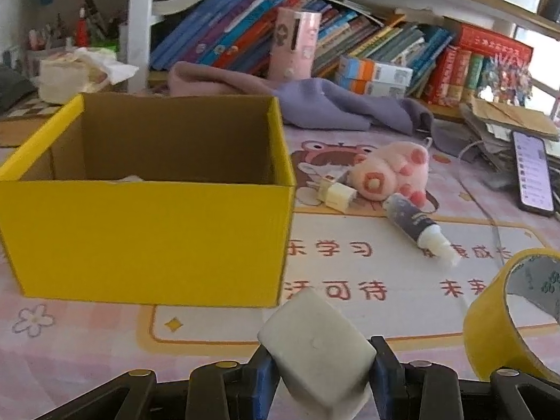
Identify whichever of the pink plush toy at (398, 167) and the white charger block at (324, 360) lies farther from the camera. pink plush toy
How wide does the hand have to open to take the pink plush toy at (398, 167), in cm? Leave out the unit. 10
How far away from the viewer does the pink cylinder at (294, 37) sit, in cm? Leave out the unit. 64
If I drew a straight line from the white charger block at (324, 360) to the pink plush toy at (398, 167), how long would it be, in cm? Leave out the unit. 39
